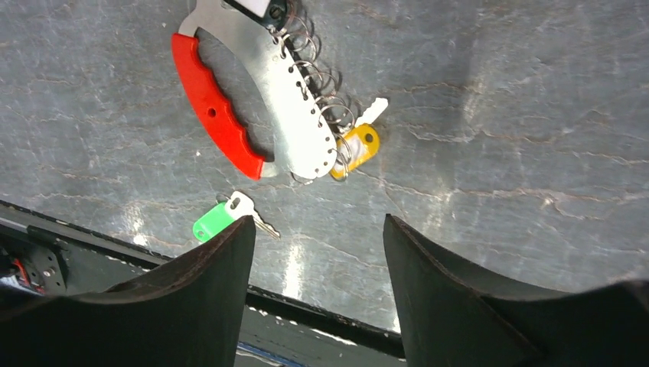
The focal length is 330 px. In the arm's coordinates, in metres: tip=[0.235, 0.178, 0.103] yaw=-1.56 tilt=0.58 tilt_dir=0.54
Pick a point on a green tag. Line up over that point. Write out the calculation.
Green tag: at (217, 219)
Where the gripper would land: (357, 165)
Error right in the picture ≈ -0.123 m
Error up in the picture ≈ -0.064 m
Picture right, in the arm's axes = (cos(yaw), sin(yaw)) = (cos(-1.56), sin(-1.56)) = (0.011, -1.000)
Picture up, in the arm's axes = (-sin(yaw), cos(yaw)) = (1.000, 0.011)
Move = error right × picture right + error up × picture up = -0.123 × (0.011, -1.000) + (-0.064) × (1.000, 0.011) = (-0.065, 0.122) m
Target = tip + move = (0.235, 0.178) + (-0.065, 0.122) = (0.170, 0.300) m
Distance to move = √((-0.065)² + 0.122²) = 0.138 m
Already lined up (within 0.02 m)? 0.138 ≥ 0.02, so no
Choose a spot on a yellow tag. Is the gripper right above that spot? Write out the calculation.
Yellow tag: at (361, 138)
Where the gripper would land: (357, 165)
Error right in the picture ≈ 0.001 m
Error up in the picture ≈ 0.019 m
Picture right, in the arm's axes = (cos(yaw), sin(yaw)) = (cos(-1.56), sin(-1.56)) = (0.011, -1.000)
Picture up, in the arm's axes = (-sin(yaw), cos(yaw)) = (1.000, 0.011)
Move = error right × picture right + error up × picture up = 0.001 × (0.011, -1.000) + 0.019 × (1.000, 0.011) = (0.019, -0.001) m
Target = tip + move = (0.235, 0.178) + (0.019, -0.001) = (0.254, 0.177) m
Distance to move = √(0.019² + (-0.001)²) = 0.019 m
Lined up (within 0.02 m)? 0.019 < 0.02, so yes
